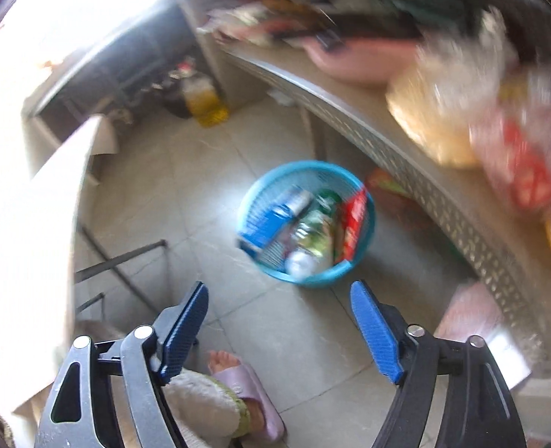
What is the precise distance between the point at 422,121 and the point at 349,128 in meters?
0.12

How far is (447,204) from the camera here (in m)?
0.22

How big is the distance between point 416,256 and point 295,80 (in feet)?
1.66

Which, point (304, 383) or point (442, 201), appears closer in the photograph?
point (442, 201)

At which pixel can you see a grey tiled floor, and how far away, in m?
[184,189], 0.842 m

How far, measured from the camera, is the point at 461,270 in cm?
45.4

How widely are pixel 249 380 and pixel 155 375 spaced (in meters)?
0.49

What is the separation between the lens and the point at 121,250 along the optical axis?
0.79 metres

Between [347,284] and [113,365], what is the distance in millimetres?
539

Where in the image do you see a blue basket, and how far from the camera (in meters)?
(263, 184), 0.456 meters

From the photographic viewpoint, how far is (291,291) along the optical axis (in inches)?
22.03

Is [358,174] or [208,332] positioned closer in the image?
[208,332]

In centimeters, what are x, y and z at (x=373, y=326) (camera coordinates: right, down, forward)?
(3.9, 4.1, 8.0)

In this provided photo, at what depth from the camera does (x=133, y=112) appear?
1.23m

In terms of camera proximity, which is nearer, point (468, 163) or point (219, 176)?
point (468, 163)

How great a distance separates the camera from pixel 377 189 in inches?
22.17

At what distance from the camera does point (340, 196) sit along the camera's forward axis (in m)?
0.48

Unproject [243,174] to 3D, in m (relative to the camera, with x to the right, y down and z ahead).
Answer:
(-0.115, -0.174, 0.797)

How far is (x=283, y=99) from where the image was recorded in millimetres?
946
